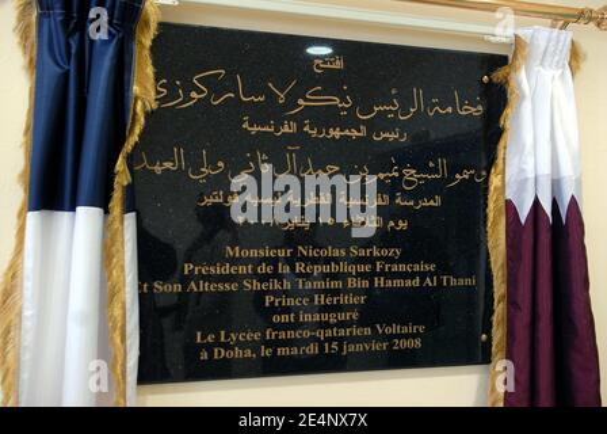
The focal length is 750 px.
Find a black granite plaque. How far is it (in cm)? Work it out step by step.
Location: (312, 263)
Endpoints: (138, 263), (493, 152)
Apparent span = sqrt((493 - 138)^2 + (263 - 152)^2) = 372 px
Real span: about 76.9 cm
Depth = focal length * real span / apparent span = 750 * 76.9 / 372 = 155.0 cm
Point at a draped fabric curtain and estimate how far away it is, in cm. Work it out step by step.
Location: (543, 233)
Endpoints: (538, 27), (549, 404)
Apparent span = sqrt((549 - 538)^2 + (404 - 27)^2) = 377 px
Real span: about 81.1 cm
Depth = focal length * real span / apparent span = 750 * 81.1 / 377 = 161.3 cm
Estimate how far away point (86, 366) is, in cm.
137.5
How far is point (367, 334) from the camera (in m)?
1.566
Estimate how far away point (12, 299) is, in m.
1.406
